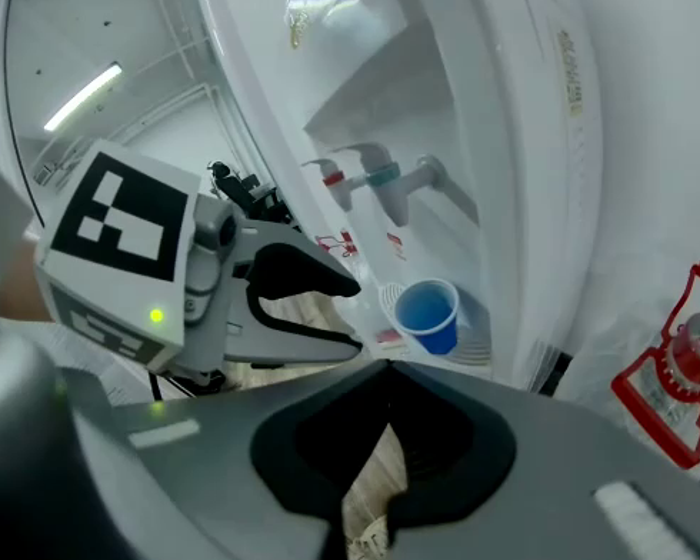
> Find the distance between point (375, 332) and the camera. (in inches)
23.5 inches
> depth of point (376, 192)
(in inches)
5.6 inches
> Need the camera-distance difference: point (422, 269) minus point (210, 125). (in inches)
-103.5 inches
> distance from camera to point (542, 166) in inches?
2.8 inches
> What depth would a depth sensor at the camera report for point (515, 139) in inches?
2.3 inches
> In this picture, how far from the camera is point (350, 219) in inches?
12.8 inches
